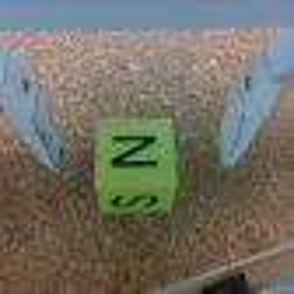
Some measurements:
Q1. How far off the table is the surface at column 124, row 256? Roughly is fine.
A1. approx. 0 inches

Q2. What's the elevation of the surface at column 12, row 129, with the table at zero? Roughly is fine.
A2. approx. 0 inches

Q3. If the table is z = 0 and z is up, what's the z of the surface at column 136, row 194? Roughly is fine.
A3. approx. 1 inch

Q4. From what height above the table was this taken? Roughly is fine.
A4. approx. 7 inches

